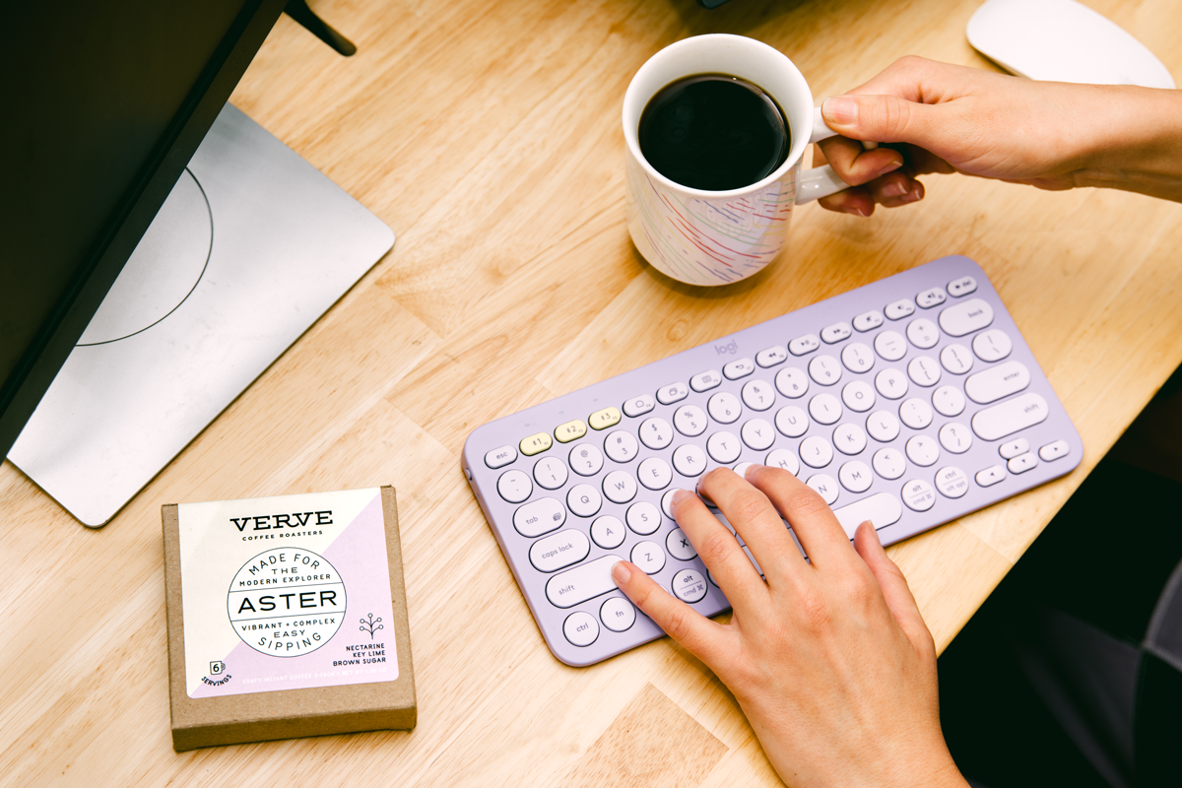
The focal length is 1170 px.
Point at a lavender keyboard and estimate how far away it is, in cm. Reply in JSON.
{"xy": [770, 398], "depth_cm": 57.1}
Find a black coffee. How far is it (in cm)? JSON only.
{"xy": [714, 132], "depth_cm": 55.0}
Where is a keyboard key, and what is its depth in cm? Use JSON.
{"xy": [1010, 416], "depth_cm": 57.6}
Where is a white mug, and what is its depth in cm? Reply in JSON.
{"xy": [731, 213], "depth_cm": 52.4}
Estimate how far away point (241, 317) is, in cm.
56.9
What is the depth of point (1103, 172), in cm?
60.5
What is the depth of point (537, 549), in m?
0.540
